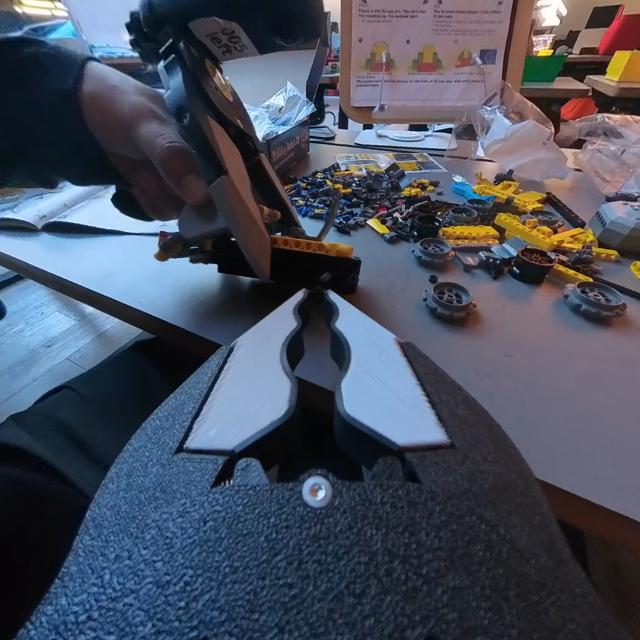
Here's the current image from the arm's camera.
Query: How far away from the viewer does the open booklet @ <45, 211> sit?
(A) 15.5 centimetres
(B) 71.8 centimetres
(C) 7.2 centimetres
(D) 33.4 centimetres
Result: D
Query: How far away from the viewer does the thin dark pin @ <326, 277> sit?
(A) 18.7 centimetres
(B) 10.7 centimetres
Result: A
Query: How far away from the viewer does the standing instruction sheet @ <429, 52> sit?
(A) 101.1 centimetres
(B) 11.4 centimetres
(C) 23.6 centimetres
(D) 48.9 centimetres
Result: D
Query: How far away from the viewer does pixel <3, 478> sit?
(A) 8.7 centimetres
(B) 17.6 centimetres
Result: B
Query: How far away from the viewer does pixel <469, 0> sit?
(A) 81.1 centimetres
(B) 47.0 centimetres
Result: B
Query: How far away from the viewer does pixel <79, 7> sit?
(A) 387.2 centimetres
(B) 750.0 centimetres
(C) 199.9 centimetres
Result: C
